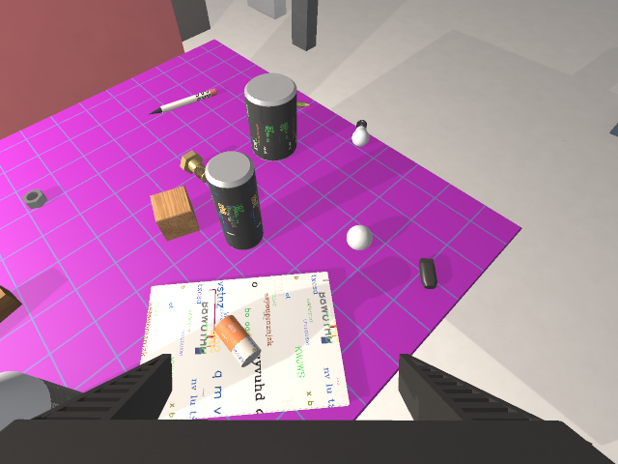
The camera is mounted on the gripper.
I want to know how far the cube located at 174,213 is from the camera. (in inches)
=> About 17 in from the camera.
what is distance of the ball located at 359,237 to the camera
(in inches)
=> About 17 in.
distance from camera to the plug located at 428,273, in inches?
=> It's about 17 in away.
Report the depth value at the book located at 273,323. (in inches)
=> The camera is 15 in from the book located at 273,323.
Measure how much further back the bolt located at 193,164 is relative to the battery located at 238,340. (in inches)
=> Estimated 6 in.
